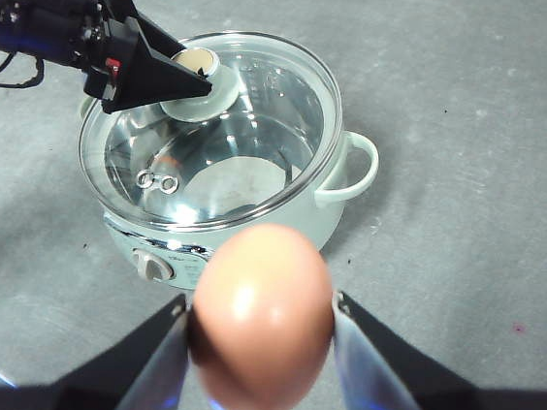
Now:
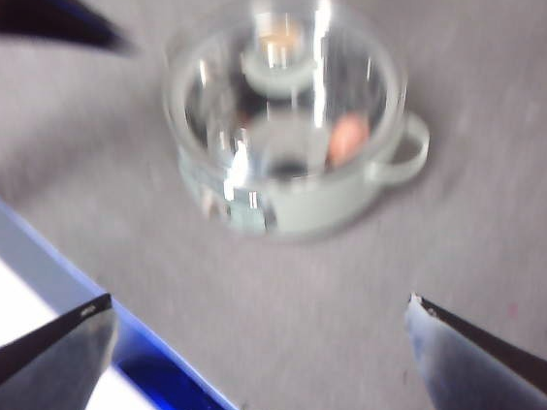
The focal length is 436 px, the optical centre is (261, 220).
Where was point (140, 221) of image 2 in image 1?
[79, 306]
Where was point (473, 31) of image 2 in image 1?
[402, 51]
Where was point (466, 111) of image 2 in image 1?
[414, 126]
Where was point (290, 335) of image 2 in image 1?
hidden
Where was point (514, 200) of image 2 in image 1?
[487, 204]
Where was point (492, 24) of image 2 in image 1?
[419, 42]
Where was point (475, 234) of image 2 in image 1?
[455, 248]
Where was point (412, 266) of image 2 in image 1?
[395, 296]
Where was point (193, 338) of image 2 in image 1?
out of view
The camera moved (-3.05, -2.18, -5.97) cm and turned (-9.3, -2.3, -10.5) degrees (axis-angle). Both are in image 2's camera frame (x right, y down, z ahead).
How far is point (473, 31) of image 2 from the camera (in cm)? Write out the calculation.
Match in image 1: (402, 51)
Lens distortion: small
With the camera's turn undone = (402, 51) rotated by (9.3, 2.3, 10.5) degrees = (471, -6)
Disparity in y = -6 - 31 = -37 px
Pixels from centre = -6 - 220 = -226 px
Depth = (focal length * move down - pixels from centre * move ahead) / disparity = (436 * (-2.18) - (-226) * (-5.97)) / (-37) = (-950.48 - 1349.22) / (-37) = -2299.7 / (-37) = 62.2 cm
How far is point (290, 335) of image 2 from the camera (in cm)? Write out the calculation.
Match in image 1: hidden, so can't triangulate
Estimated depth ~ 46.2 cm
